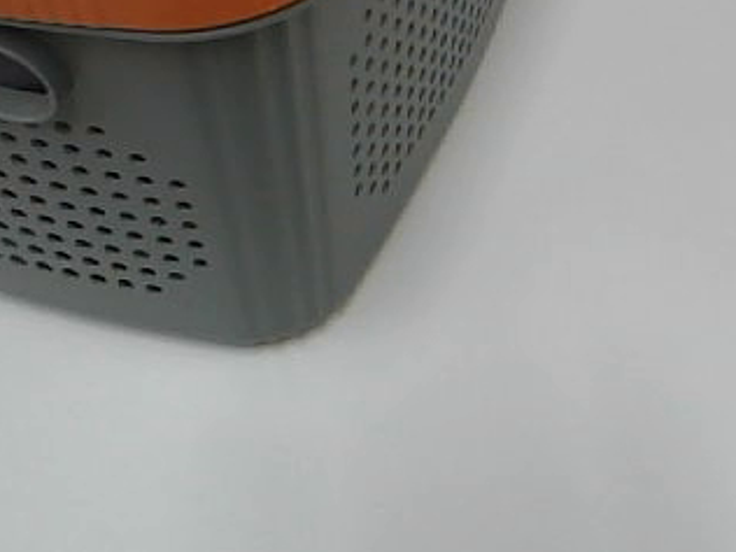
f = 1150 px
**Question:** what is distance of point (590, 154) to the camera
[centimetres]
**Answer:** 48.1 centimetres

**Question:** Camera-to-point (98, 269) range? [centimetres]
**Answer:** 40.1 centimetres

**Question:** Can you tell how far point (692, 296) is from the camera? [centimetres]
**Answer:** 43.5 centimetres

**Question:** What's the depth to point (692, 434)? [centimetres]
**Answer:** 40.1 centimetres

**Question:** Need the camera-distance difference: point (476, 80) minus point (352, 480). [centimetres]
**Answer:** 11.2 centimetres

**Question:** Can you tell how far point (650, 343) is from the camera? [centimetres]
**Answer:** 42.3 centimetres

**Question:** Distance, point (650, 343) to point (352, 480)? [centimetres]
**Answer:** 12.0 centimetres

